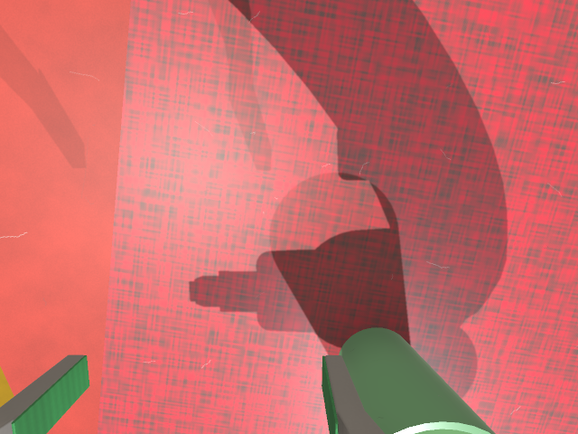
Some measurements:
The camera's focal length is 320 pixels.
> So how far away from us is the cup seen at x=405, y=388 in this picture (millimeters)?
Relative to the camera, the cup seen at x=405, y=388 sits at a depth of 134 millimeters.
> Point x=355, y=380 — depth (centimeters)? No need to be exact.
The distance between the lens and point x=355, y=380 is 16 centimeters.
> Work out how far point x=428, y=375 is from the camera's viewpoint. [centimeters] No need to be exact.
From the viewpoint of this photo, point x=428, y=375 is 15 centimeters away.
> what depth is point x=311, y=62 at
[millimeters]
From the lens, point x=311, y=62 is about 171 millimeters away.
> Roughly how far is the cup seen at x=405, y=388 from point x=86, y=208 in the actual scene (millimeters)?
A string stretched from the cup seen at x=405, y=388 to point x=86, y=208 would measure 191 millimeters.
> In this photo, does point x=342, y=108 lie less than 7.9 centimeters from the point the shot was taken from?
no
